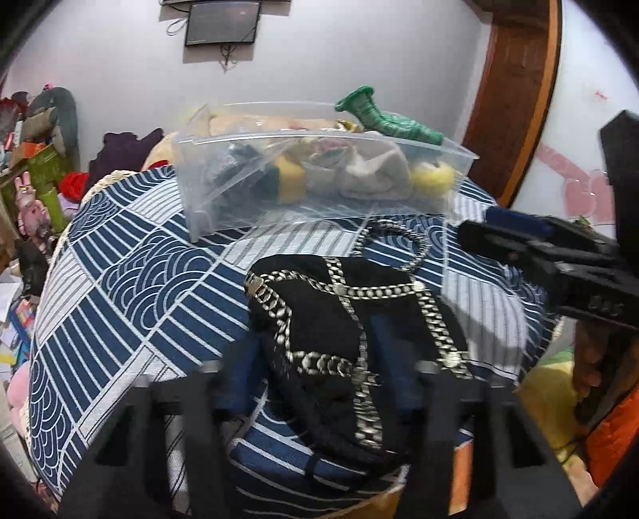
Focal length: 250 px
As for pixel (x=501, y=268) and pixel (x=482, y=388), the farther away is pixel (x=501, y=268).
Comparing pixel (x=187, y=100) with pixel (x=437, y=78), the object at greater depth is pixel (x=437, y=78).
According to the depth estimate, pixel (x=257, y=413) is 90 mm from the camera.
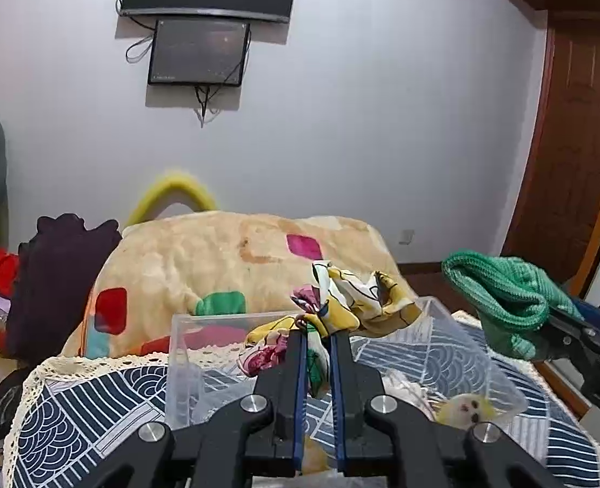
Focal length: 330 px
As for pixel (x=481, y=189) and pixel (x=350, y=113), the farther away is pixel (x=481, y=189).
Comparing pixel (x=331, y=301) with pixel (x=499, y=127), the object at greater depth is pixel (x=499, y=127).
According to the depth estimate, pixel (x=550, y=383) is 1065 mm from the camera.
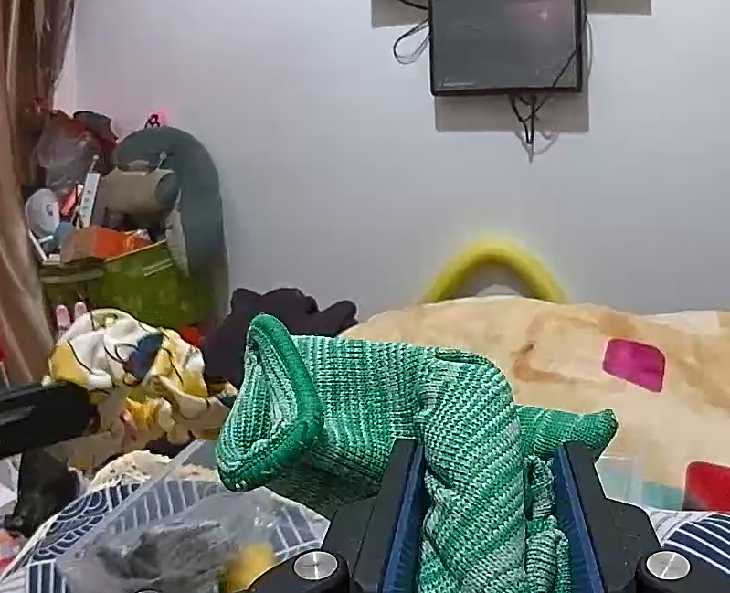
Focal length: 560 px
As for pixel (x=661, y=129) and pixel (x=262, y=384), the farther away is pixel (x=661, y=129).
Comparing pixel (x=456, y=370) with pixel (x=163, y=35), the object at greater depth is pixel (x=163, y=35).
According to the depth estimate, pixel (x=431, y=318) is 850 mm from the camera.
